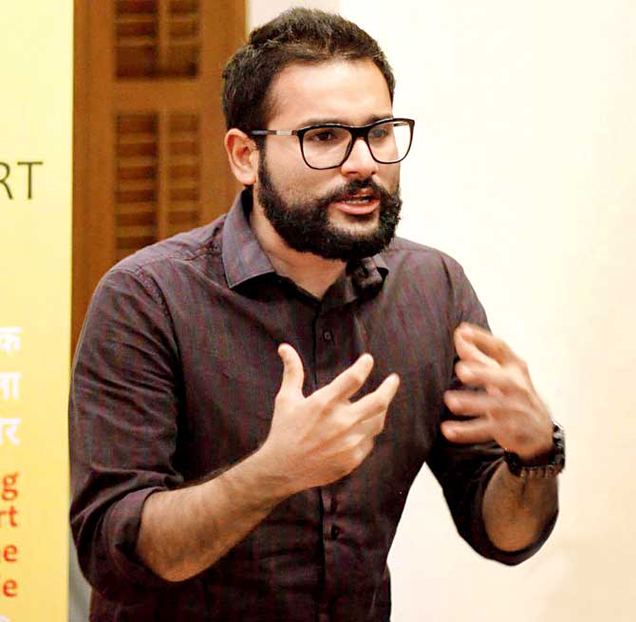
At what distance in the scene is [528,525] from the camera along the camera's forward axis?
9.53ft

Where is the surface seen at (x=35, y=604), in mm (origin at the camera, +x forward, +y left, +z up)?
(4199, 598, -621)

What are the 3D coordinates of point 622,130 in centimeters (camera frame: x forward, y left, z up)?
(410, -63, 37)

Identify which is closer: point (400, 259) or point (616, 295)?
point (400, 259)

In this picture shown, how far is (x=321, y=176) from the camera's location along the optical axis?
115 inches

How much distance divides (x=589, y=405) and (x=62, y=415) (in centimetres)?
114

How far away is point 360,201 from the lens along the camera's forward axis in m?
2.92

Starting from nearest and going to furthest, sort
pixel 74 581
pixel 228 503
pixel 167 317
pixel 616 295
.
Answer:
pixel 228 503
pixel 167 317
pixel 616 295
pixel 74 581

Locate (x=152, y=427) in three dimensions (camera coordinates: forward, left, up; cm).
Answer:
(272, 23, -16)

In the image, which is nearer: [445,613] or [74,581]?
[445,613]

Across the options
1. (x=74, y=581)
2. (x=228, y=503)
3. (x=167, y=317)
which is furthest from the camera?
(x=74, y=581)

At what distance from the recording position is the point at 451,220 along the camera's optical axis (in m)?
4.50

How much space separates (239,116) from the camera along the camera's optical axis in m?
3.18

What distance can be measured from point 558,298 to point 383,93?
139 centimetres

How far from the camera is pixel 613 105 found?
4133 millimetres

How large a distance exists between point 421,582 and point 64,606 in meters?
0.84

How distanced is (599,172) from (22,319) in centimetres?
128

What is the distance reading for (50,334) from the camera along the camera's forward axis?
431 centimetres

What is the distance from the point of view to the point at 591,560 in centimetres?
413

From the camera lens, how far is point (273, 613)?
2830mm

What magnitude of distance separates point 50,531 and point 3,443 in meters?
0.21

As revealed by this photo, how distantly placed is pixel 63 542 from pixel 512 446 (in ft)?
6.02

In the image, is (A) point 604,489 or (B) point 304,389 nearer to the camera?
(B) point 304,389
